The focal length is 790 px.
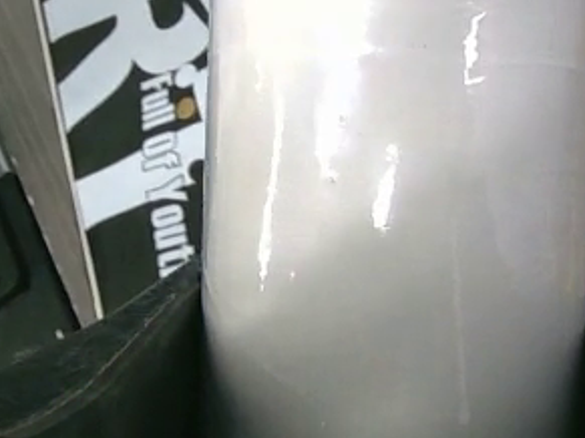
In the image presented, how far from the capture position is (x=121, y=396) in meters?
0.097

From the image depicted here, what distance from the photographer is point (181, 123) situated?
398 mm

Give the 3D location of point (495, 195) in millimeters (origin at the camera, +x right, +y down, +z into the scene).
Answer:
(26, -3, 100)

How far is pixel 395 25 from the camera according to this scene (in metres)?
0.098

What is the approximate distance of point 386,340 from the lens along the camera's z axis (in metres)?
0.101

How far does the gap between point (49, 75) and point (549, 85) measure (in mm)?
387

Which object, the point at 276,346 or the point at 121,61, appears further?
the point at 121,61

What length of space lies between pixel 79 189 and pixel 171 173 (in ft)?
0.176

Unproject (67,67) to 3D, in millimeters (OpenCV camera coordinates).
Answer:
(-120, -82, 442)

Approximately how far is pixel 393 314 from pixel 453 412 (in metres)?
0.015

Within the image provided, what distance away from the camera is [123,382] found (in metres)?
0.097

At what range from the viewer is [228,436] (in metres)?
0.115

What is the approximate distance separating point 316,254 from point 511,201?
0.026 m

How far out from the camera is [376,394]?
0.336 ft

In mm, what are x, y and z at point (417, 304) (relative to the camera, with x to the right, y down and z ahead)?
(16, 11, 100)

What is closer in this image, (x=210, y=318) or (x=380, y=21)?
(x=380, y=21)

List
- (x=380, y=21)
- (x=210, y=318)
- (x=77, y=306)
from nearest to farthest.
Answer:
(x=380, y=21)
(x=210, y=318)
(x=77, y=306)

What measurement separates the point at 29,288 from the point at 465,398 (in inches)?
14.59

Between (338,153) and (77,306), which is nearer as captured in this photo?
(338,153)

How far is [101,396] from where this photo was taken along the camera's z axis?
0.091m

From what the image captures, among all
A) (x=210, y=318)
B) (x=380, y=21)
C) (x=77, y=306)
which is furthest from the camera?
(x=77, y=306)

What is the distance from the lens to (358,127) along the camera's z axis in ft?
0.328

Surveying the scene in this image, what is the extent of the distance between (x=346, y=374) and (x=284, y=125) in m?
0.033
